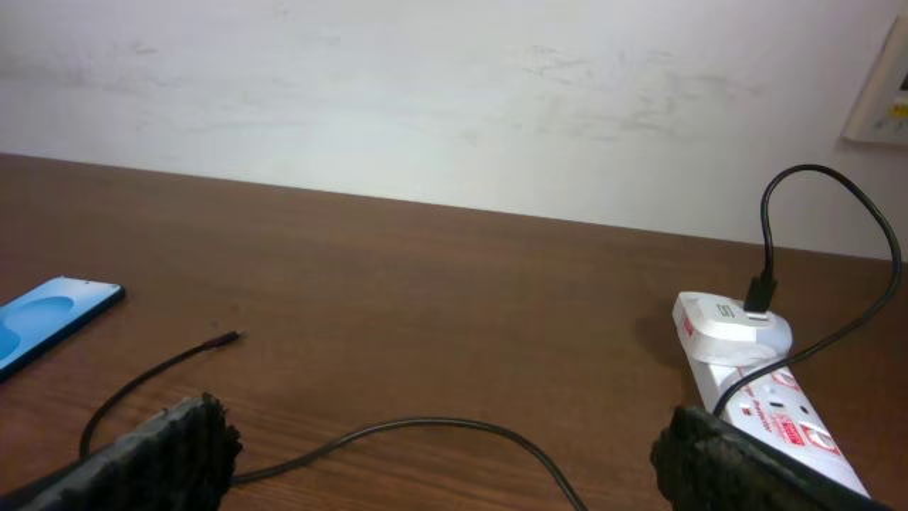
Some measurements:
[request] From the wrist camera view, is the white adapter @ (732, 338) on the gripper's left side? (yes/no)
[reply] no
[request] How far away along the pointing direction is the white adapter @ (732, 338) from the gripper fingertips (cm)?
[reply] Approximately 20.1 cm.
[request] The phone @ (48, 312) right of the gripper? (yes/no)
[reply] no
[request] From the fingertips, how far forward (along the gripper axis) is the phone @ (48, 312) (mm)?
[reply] 248 mm along the approach axis.
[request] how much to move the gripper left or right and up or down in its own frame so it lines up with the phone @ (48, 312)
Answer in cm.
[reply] Aligning the claw with the phone @ (48, 312) in the gripper's own frame takes 33.3 cm to the left and 12.9 cm down.
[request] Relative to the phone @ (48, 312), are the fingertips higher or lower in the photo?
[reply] In the photo, the fingertips appear lower than the phone @ (48, 312).
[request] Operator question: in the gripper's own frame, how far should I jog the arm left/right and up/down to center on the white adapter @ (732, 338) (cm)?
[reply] Shift 20.0 cm to the right and 11.8 cm down.
